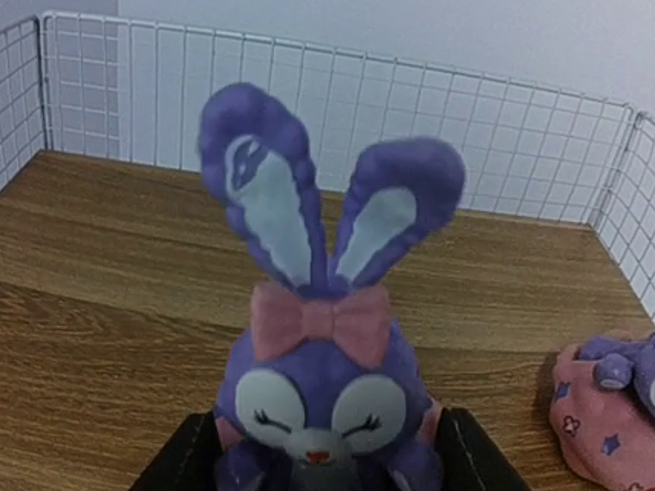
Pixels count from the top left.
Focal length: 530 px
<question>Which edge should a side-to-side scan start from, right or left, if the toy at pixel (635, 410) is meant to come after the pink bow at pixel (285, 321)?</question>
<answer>left</answer>
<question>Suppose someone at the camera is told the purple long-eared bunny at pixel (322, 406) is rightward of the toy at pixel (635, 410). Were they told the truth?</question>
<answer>no</answer>
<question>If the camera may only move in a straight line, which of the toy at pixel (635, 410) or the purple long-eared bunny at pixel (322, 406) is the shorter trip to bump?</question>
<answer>the purple long-eared bunny</answer>
